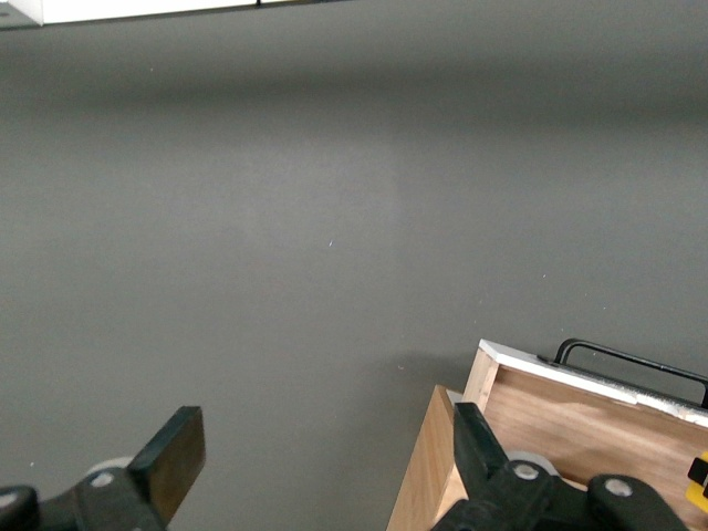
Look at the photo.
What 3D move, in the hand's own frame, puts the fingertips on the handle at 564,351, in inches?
right 9.0, down 1.9 and forward 11.1

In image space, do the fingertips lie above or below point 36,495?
above

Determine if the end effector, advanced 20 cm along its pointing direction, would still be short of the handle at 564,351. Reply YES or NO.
YES

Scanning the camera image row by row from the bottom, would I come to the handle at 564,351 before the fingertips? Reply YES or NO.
NO

